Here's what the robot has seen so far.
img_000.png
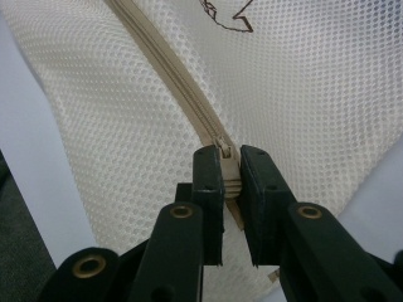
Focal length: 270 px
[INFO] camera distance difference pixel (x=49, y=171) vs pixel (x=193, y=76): 2.1 inches
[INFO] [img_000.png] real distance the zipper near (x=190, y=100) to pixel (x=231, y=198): 1.9 inches
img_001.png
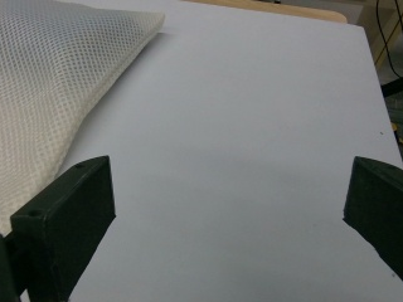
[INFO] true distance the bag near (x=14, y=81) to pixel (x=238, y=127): 7.2 inches
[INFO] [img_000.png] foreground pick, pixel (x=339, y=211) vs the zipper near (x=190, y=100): the zipper near (x=190, y=100)
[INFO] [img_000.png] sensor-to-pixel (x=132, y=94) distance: 5.0 inches
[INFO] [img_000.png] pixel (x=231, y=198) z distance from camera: 3.8 inches
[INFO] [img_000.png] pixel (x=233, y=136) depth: 4.7 inches
